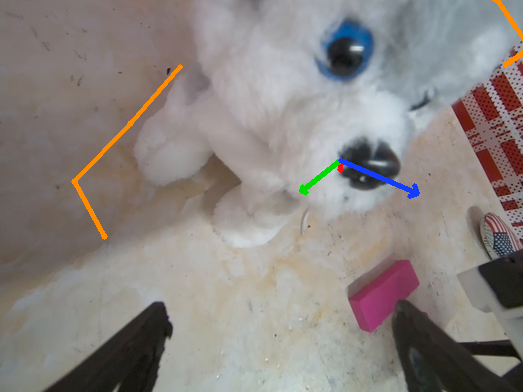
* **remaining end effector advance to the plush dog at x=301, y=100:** 1.2 centimetres
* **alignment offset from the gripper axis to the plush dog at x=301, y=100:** right 0.7 centimetres, up 7.6 centimetres
